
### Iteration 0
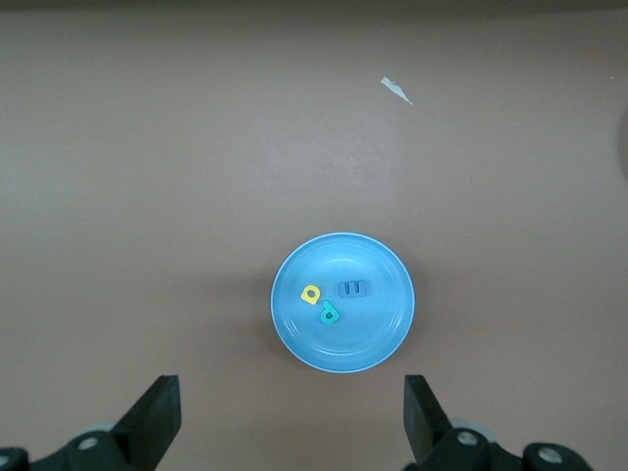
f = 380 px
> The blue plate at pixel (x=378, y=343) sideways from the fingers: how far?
96 millimeters right.

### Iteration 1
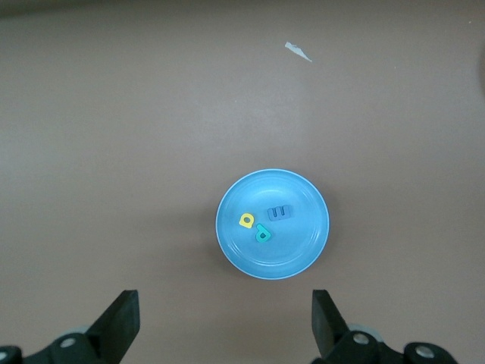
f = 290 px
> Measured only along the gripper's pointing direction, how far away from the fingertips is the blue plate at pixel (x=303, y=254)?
354 millimeters.
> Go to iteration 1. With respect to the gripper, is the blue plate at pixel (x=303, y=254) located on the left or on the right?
Right.
